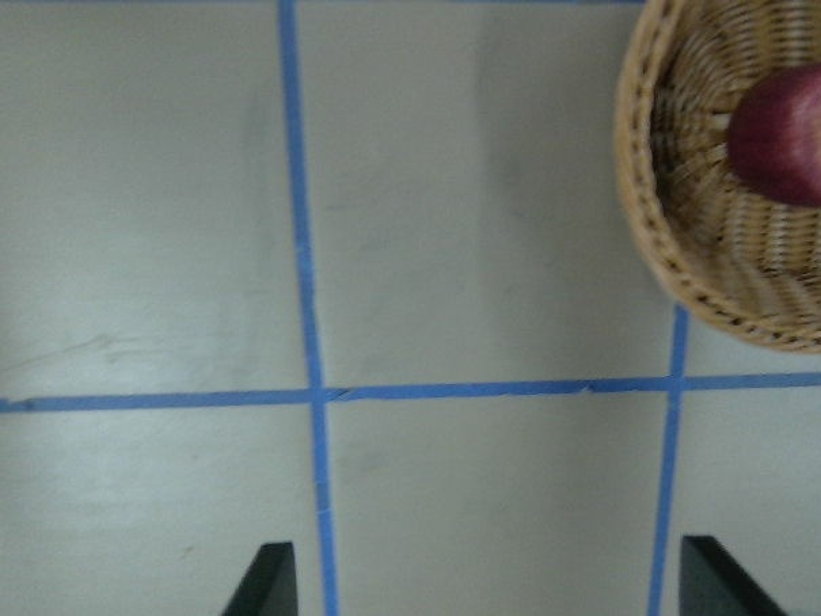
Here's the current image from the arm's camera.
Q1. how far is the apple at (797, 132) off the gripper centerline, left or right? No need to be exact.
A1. Right 17 cm

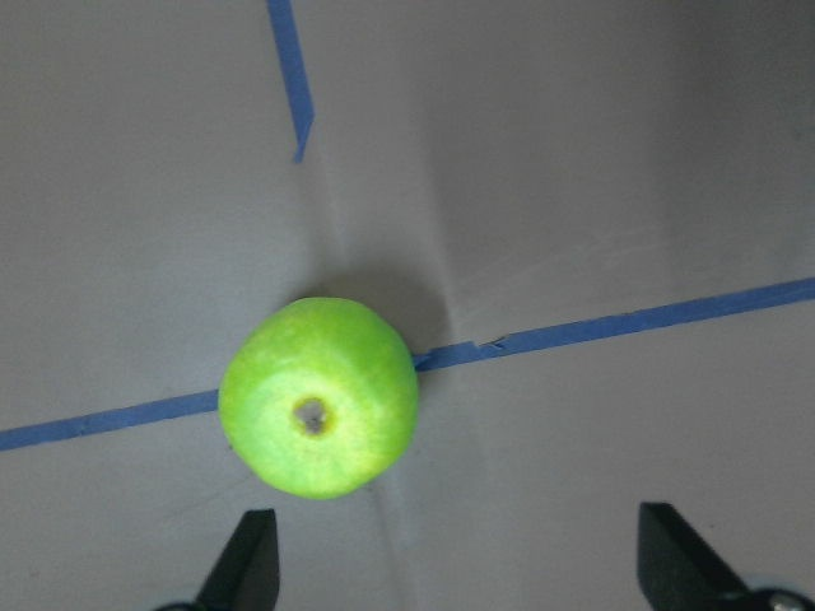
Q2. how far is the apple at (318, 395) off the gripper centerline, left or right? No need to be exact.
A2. Left 4 cm

